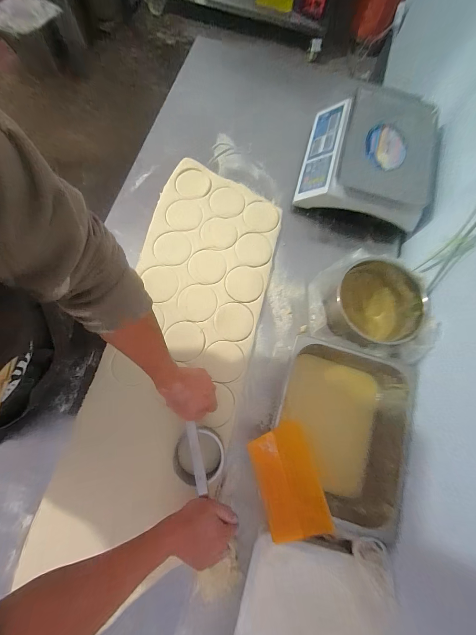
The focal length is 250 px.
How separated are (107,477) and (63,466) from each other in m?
0.103

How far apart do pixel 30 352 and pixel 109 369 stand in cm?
25.9

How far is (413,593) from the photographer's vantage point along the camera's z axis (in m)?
0.441

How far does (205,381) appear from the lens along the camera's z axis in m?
0.521

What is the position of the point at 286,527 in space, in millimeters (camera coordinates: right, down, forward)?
(86, 371, 446)

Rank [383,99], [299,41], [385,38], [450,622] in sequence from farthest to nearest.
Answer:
[299,41], [385,38], [383,99], [450,622]

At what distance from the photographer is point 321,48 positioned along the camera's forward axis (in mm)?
1881

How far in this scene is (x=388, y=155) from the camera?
0.657 metres

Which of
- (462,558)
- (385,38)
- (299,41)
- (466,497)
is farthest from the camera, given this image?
(299,41)

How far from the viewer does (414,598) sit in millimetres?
437

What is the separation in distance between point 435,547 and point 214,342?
0.584 meters

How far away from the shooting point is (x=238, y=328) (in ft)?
2.058

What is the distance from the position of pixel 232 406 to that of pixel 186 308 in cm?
26.2

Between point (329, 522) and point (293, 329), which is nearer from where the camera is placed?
point (329, 522)

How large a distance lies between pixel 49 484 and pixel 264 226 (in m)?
0.793

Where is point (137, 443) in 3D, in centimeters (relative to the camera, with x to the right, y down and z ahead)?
(-23.7, 29.7, 59.7)

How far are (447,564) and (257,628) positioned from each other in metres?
0.357

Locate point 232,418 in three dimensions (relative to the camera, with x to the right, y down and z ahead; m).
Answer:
(-0.012, 0.230, 0.574)

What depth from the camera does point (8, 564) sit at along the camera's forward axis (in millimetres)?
495

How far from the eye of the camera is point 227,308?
638mm

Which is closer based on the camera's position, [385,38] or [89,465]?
[89,465]

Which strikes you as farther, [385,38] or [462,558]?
[385,38]

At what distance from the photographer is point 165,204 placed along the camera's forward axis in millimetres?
699
